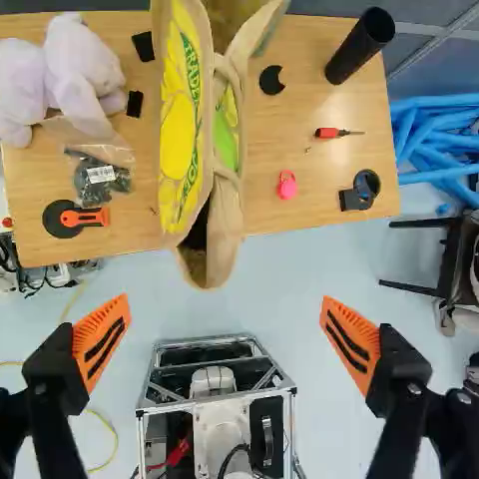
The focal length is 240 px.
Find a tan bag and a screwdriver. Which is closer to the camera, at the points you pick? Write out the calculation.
Tan bag: pixel (203, 139), depth ~ 34.4 cm
Screwdriver: pixel (327, 134), depth ~ 65.4 cm
Depths: 34.4 < 65.4
Answer: tan bag
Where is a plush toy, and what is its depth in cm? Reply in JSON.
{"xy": [72, 75], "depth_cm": 42.1}
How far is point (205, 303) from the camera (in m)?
1.298
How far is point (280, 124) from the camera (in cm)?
65.3
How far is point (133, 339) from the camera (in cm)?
123.1
